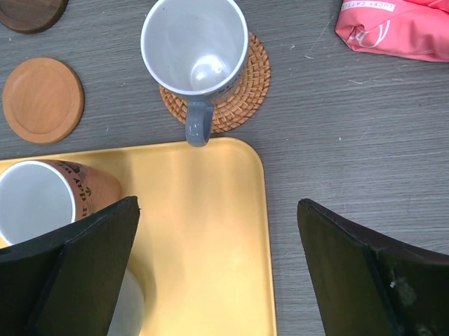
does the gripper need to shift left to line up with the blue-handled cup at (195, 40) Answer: Yes
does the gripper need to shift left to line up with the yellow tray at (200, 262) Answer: Yes
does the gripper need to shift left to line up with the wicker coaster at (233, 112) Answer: No
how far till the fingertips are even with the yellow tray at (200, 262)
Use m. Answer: 0.023 m
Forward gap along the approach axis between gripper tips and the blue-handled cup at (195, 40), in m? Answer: 0.145 m
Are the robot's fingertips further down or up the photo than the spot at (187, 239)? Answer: Up
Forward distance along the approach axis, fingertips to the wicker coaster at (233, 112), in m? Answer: 0.126 m
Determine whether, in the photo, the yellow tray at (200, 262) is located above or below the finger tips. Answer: Below
